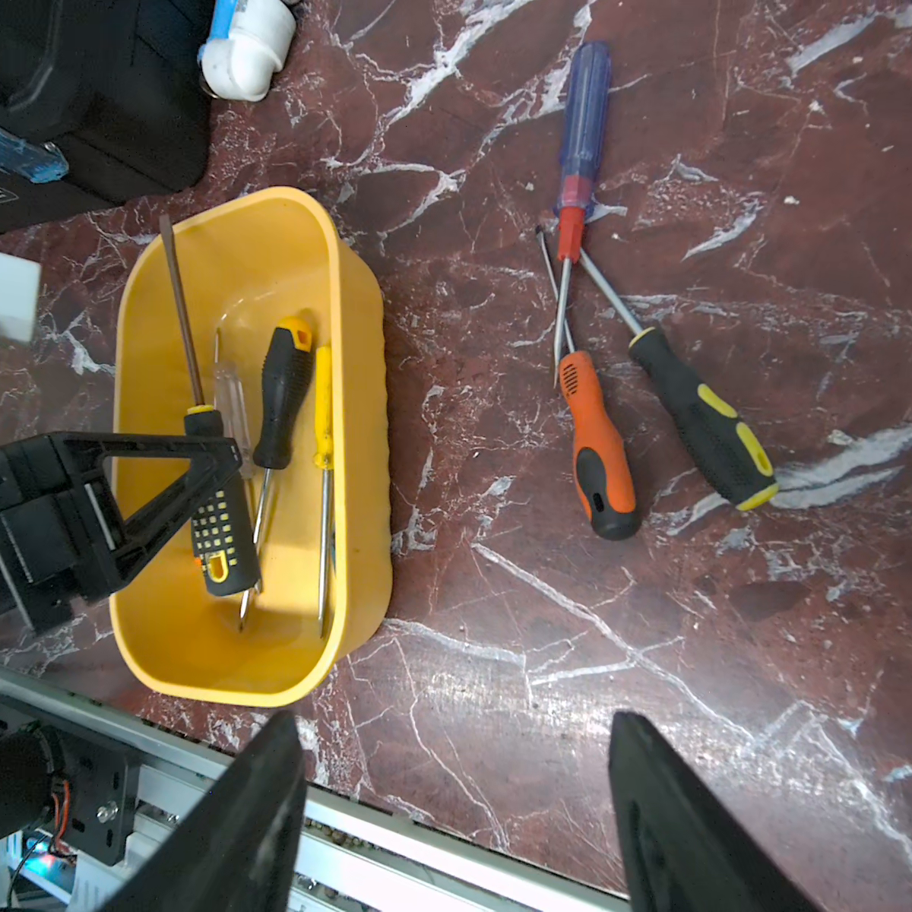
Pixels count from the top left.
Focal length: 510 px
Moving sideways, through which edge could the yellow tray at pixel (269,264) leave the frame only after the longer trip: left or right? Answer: right
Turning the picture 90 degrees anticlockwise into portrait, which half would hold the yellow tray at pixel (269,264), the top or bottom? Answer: bottom
